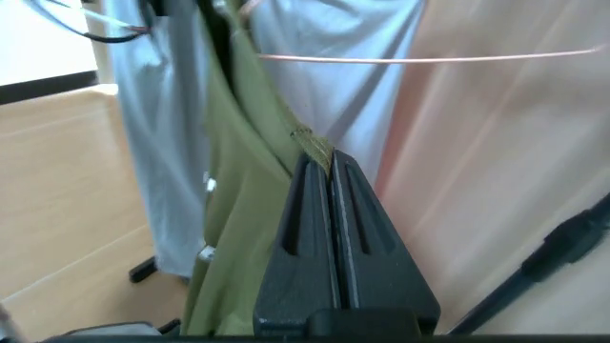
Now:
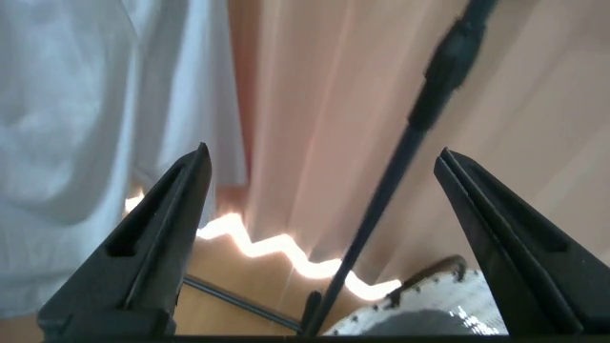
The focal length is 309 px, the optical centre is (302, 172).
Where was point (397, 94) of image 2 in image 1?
[517, 213]
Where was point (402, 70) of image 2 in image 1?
[527, 195]
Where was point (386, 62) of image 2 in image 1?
[512, 184]
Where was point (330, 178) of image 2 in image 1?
[430, 262]
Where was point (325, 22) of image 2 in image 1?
[461, 139]
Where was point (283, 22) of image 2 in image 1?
[424, 130]
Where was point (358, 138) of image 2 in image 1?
[468, 237]
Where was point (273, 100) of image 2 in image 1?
[396, 184]
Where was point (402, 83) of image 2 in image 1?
[524, 205]
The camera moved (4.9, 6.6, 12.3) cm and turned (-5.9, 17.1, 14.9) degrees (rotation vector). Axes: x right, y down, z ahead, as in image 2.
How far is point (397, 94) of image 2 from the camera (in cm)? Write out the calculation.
Same point in image 1: (517, 213)
Lens distortion: small
With the camera's turn undone = (517, 213) rotated by (5.9, -17.1, -14.9) degrees = (400, 140)
Shift in y = 140 - 94 = 46 px
Pixels from centre = 140 - 172 = -32 px
Depth = (focal length * move down - pixels from centre * move ahead) / shift = (309 * 6.6 - (-32) * 12.3) / 46 = (2039.4 - (-393.6)) / 46 = 2433 / 46 = 52.9 cm
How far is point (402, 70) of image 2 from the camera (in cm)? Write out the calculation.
Same point in image 1: (527, 195)
Lens distortion: small
With the camera's turn undone = (527, 195) rotated by (5.9, -17.1, -14.9) degrees = (405, 123)
Shift in y = 123 - 70 = 53 px
Pixels from centre = 123 - 172 = -49 px
Depth = (focal length * move down - pixels from centre * move ahead) / shift = (309 * 6.6 - (-49) * 12.3) / 53 = (2039.4 - (-602.7)) / 53 = 2642.1 / 53 = 49.9 cm
